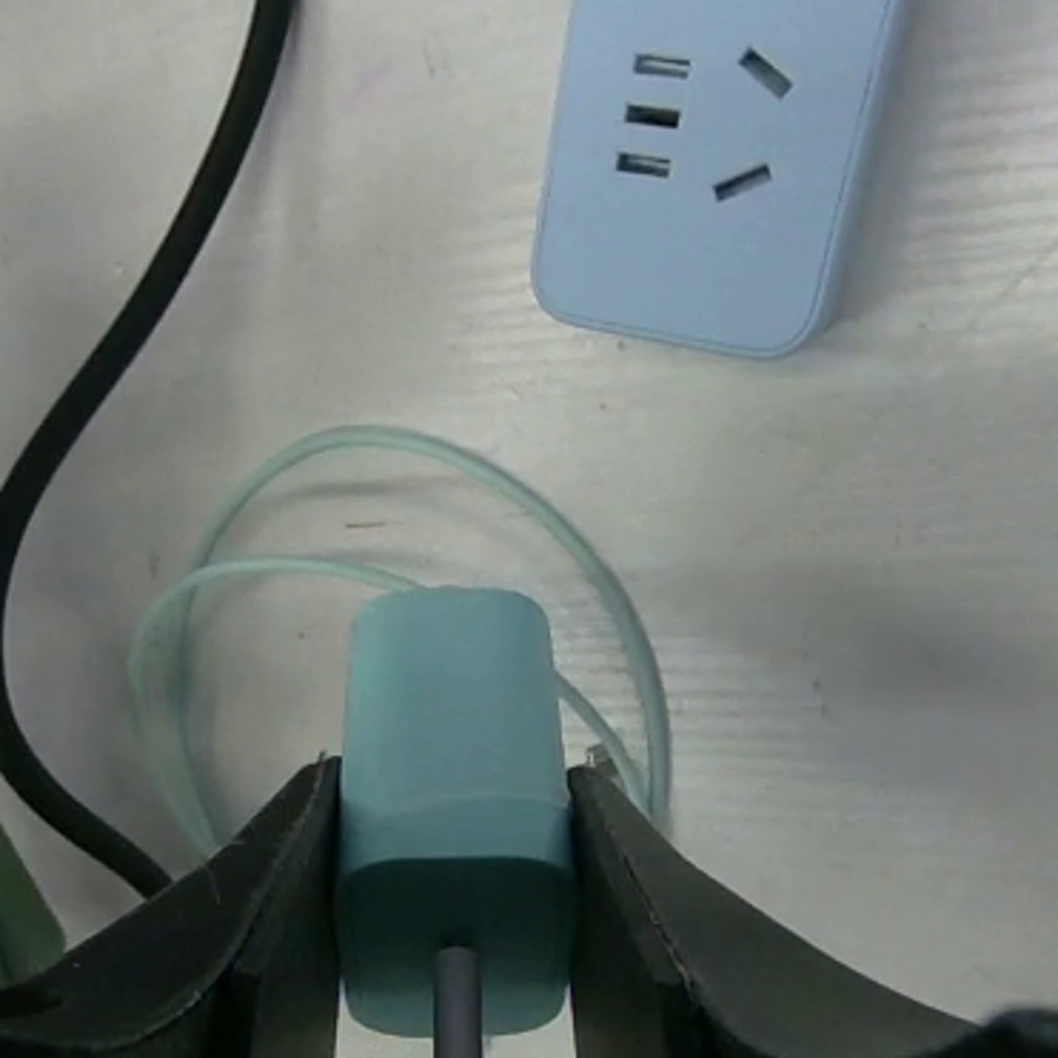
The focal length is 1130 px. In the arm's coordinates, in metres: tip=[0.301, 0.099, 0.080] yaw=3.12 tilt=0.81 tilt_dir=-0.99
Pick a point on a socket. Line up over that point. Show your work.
Socket: at (720, 84)
Spot straight below the gripper: (657, 680)
Error right in the picture: about 0.018 m
Error up in the picture: about 0.092 m
Picture right, in the arm's axes = (cos(yaw), sin(yaw)) = (cos(3.12), sin(3.12)) = (-1.000, 0.022)
Picture up, in the arm's axes = (-sin(yaw), cos(yaw)) = (-0.022, -1.000)
Move = error right * picture right + error up * picture up = 0.018 * (-1.000, 0.022) + 0.092 * (-0.022, -1.000) = (-0.020, -0.092) m
Target = tip + move = (0.301, 0.099) + (-0.020, -0.092) = (0.281, 0.007) m
Distance to move = sqrt((-0.020)^2 + (-0.092)^2) = 0.094 m
Lined up to begin with (within 0.02 m)? 0.094 >= 0.02, so no
